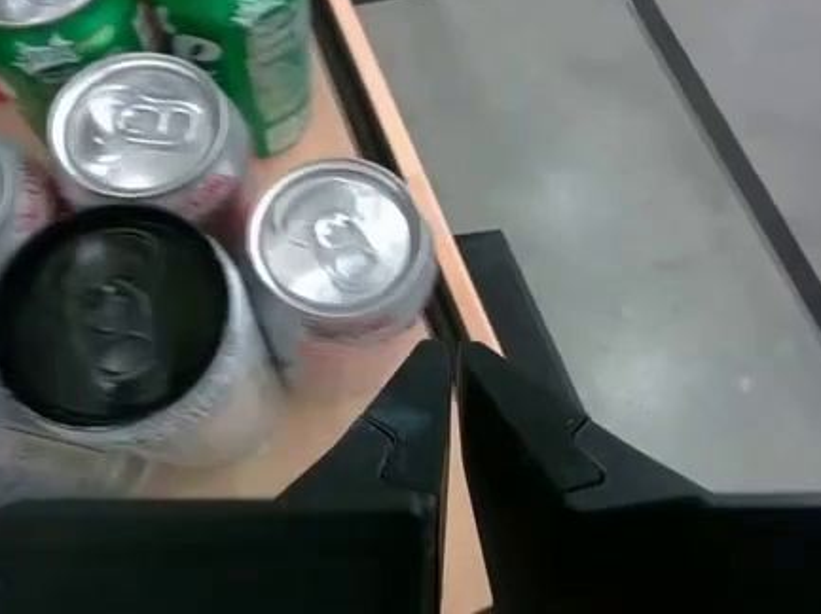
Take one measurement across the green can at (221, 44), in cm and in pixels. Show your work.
Actual size: about 5.7 cm
Edges: (169, 44), (308, 44)
Size in the image = 308 - 169 = 139 px
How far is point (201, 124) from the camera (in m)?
0.199
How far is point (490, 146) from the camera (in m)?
1.548
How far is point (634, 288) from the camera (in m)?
1.446
